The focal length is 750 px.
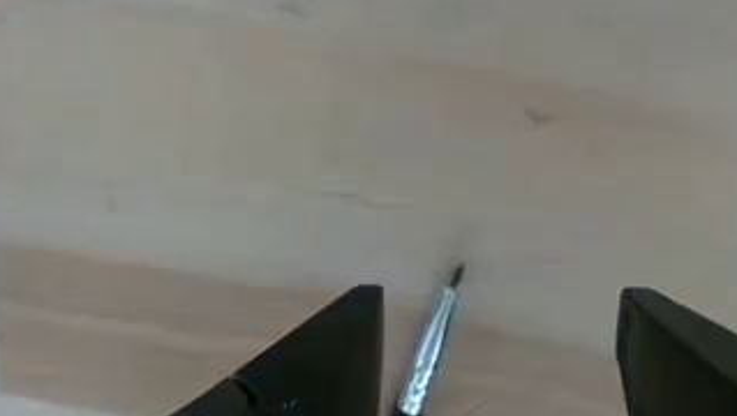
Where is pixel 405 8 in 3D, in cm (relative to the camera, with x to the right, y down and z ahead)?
(0.7, -3.4, 12.8)

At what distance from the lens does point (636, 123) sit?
13.2cm

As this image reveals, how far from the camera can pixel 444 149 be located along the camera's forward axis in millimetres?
138

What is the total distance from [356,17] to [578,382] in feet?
0.288

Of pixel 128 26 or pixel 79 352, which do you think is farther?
pixel 79 352

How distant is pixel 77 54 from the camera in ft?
0.452

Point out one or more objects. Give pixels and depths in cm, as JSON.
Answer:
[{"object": "paintbrush", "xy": [414, 375], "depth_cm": 15.7}]

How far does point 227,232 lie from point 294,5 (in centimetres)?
4.6

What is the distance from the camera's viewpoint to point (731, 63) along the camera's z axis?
125 mm

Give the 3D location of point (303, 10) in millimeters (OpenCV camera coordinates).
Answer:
(-11, -34, 130)

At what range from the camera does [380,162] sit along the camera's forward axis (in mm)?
140

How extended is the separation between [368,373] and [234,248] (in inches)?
2.62

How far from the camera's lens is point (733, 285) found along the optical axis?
143mm

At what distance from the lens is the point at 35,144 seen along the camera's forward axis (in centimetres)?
14.6

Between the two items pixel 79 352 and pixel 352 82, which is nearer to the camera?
pixel 352 82

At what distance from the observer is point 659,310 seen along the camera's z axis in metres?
0.094

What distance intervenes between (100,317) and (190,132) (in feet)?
0.154
